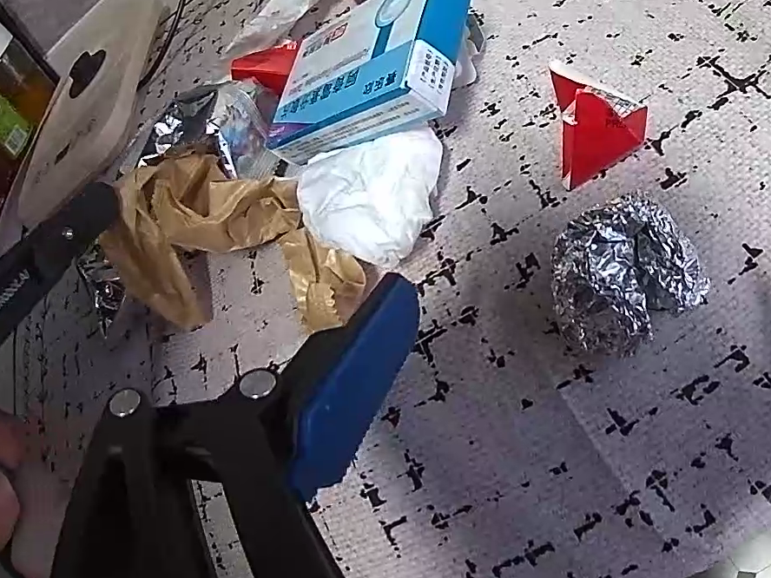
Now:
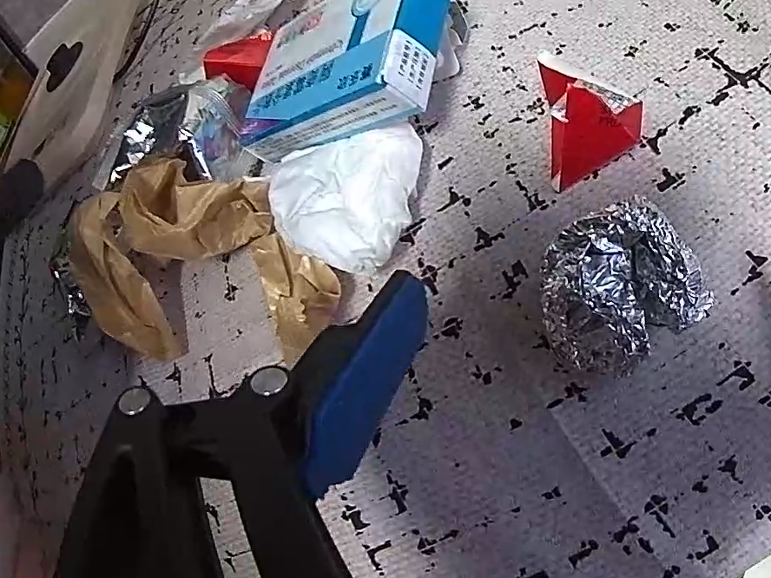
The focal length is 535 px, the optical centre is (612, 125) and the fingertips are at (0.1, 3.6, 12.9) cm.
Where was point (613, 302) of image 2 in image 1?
[616, 285]
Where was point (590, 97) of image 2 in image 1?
[599, 102]
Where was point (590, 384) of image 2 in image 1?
[596, 366]
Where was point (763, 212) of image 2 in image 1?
[759, 207]
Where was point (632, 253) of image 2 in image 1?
[634, 242]
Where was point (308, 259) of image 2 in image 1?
[335, 253]
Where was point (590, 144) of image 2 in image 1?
[598, 146]
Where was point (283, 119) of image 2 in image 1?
[310, 123]
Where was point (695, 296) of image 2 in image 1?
[692, 281]
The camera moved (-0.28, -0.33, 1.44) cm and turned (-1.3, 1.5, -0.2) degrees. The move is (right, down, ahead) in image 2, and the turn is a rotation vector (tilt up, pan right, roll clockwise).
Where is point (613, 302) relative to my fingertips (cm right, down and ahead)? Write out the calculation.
Match in image 1: (616, 285)
Lens distortion: small
With the camera's turn undone = (616, 285) rotated by (1.3, -1.5, 0.2) degrees = (601, 272)
Disparity in y = 272 - 302 = -30 px
Pixels from centre = 272 - 125 = 147 px
Depth = (focal length · move down - pixels from centre · move ahead) / disparity = (535 · (-0.33) - 147 · 1.44) / (-30) = (-176.55 - 211.68) / (-30) = -388.23 / (-30) = 12.9 cm
Right of the camera ≈ 0.0 cm
Down from the camera ≈ 4.5 cm
Offset = (right, down, depth) - fingertips = (0.0, 4.5, 12.9) - (0.1, 3.6, 12.9) = (-0.1, 0.9, 0.0) cm
Would closing now pinch that exact spot? yes
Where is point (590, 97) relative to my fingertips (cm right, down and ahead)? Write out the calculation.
Match in image 1: (599, 102)
Lens distortion: small
With the camera's turn undone = (599, 102) rotated by (1.3, -1.5, 0.2) degrees = (585, 90)
Disparity in y = 90 - 97 = -7 px, too small to triangulate
Depth by eye ≈ 16.0 cm
Right of the camera = (x - centre x) · depth / focal length = (590 - 612) · 16.0 / 535 = -0.7 cm
Down from the camera = (y - centre y) · depth / focal length = (97 - 125) · 16.0 / 535 = -0.8 cm
Offset = (right, down, depth) - fingertips = (-0.7, -0.8, 16.0) - (0.1, 3.6, 12.9) = (-0.8, -4.4, 3.1) cm
Would closing now pinch that exact spot? no
